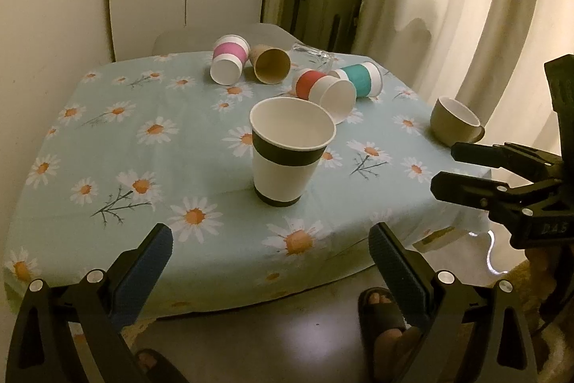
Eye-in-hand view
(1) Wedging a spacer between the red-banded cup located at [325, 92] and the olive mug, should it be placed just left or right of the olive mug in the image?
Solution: Left.
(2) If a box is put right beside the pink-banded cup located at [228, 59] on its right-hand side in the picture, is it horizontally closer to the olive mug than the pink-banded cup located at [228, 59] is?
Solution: Yes.
